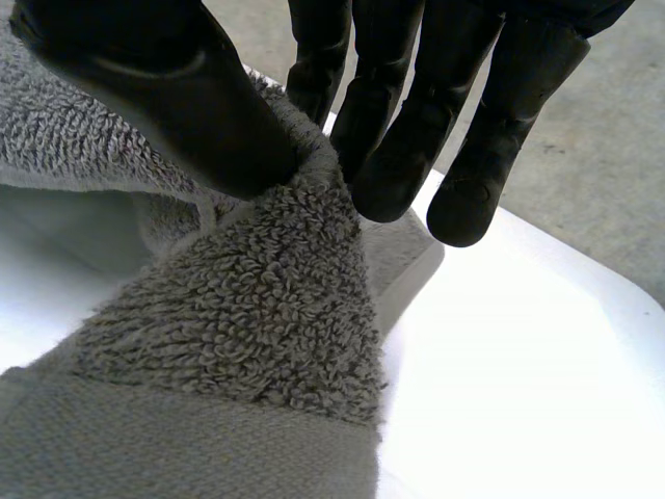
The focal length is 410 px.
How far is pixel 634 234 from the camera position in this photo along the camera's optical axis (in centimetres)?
58.0

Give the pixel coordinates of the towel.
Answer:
(240, 313)

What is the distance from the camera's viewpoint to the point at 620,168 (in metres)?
0.558

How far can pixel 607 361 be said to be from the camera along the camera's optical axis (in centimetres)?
42.3

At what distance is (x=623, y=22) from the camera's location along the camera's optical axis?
19.81 inches

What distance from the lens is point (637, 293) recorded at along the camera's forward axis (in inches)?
22.59

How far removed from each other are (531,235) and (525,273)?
0.394 ft

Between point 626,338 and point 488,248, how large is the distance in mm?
182

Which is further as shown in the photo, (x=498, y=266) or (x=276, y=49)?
(x=276, y=49)

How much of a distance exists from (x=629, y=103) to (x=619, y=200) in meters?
0.130

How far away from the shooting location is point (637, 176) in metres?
0.554

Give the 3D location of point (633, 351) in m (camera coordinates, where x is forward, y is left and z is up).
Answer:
(0.452, -0.339, -0.118)

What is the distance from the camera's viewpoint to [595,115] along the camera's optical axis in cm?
54.7

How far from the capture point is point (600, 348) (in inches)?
17.07

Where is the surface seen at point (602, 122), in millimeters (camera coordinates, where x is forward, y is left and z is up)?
(547, -369, 167)

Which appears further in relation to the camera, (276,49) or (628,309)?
(276,49)

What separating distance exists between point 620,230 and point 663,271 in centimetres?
8.5

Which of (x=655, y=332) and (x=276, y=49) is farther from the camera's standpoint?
(x=276, y=49)
